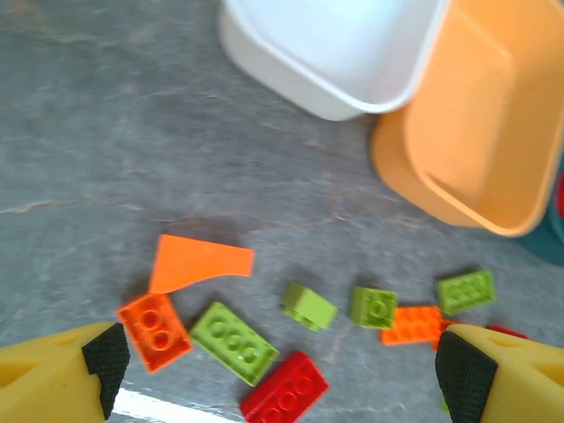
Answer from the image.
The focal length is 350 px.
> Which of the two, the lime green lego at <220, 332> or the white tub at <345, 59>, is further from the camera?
Of the two, the lime green lego at <220, 332> and the white tub at <345, 59>, the farther is the white tub.
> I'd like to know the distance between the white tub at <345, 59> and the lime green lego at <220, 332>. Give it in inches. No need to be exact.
The lime green lego at <220, 332> lies at a distance from the white tub at <345, 59> of about 10 inches.
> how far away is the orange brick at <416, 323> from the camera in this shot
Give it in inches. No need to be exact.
The range from the camera to the orange brick at <416, 323> is 13 inches.
